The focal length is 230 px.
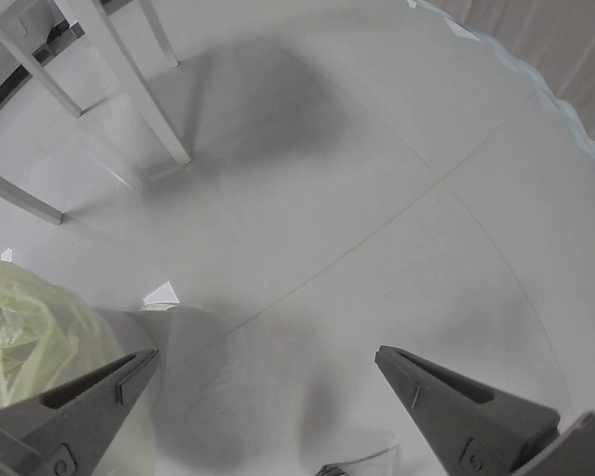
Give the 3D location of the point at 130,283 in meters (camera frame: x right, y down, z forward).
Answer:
(-0.267, 0.075, 0.314)

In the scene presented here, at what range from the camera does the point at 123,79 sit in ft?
0.658

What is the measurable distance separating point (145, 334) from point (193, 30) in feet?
2.906

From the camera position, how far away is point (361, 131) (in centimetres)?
39.4

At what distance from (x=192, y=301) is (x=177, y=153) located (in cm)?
24.7

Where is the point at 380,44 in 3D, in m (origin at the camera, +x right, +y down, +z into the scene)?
(0.233, -0.498, 0.495)

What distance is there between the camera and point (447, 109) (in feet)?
1.368

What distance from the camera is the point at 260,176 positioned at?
36.8 cm

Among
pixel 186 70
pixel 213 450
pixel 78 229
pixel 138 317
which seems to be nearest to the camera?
pixel 213 450

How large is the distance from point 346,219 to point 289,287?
12.7cm

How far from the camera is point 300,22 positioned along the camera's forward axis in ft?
1.774

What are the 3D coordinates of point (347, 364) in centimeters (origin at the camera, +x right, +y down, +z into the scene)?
(6.8, 16.2, 28.2)

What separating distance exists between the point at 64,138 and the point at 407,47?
0.988 m

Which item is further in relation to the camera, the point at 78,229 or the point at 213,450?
the point at 78,229

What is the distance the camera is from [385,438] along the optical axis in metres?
0.249

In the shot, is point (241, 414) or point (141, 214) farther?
point (141, 214)

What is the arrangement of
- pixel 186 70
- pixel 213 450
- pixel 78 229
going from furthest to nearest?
pixel 186 70 > pixel 78 229 > pixel 213 450

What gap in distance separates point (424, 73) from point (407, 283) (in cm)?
49.5

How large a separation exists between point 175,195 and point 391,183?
357mm

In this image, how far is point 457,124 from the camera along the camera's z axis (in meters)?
0.404

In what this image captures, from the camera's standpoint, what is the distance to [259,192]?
35.9cm

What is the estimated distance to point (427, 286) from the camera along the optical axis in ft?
1.021

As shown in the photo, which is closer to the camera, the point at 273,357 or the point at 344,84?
the point at 273,357
